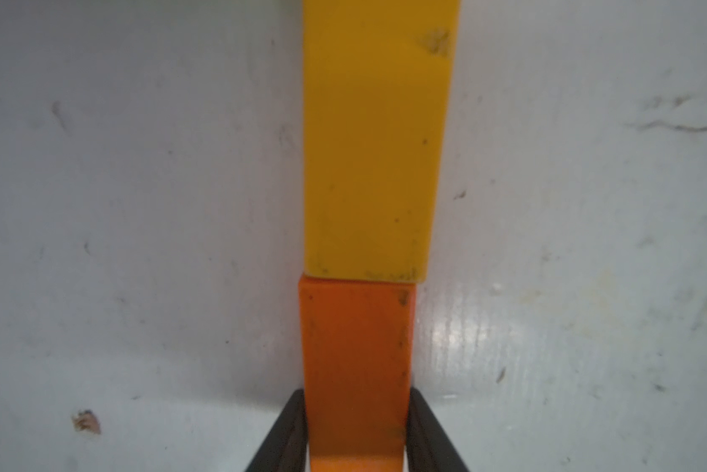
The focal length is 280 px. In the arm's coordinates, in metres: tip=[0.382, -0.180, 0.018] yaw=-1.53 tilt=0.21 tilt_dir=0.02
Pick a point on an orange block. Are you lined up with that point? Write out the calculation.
Orange block: at (357, 318)
Where the gripper would land: (341, 395)
Error right in the picture ≈ 0.004 m
Error up in the picture ≈ 0.037 m
Picture right, in the arm's axes = (cos(yaw), sin(yaw)) = (cos(-1.53), sin(-1.53)) = (0.041, -0.999)
Picture up, in the arm's axes = (-sin(yaw), cos(yaw)) = (0.999, 0.041)
Move = error right × picture right + error up × picture up = 0.004 × (0.041, -0.999) + 0.037 × (0.999, 0.041) = (0.037, -0.002) m
Goal = tip + move = (0.382, -0.180) + (0.037, -0.002) = (0.419, -0.182) m
Distance to move = √(0.037² + (-0.002)²) = 0.037 m
Lined up (within 0.02 m)? 0.037 ≥ 0.02, so no
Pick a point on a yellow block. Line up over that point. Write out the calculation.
Yellow block: at (391, 31)
Where the gripper would land: (341, 395)
Error right in the picture ≈ 0.010 m
Error up in the picture ≈ 0.096 m
Picture right, in the arm's axes = (cos(yaw), sin(yaw)) = (cos(-1.53), sin(-1.53)) = (0.041, -0.999)
Picture up, in the arm's axes = (-sin(yaw), cos(yaw)) = (0.999, 0.041)
Move = error right × picture right + error up × picture up = 0.010 × (0.041, -0.999) + 0.096 × (0.999, 0.041) = (0.096, -0.006) m
Goal = tip + move = (0.382, -0.180) + (0.096, -0.006) = (0.478, -0.186) m
Distance to move = √(0.096² + (-0.006)²) = 0.096 m
Lined up before the move (within 0.02 m)? 0.096 ≥ 0.02, so no
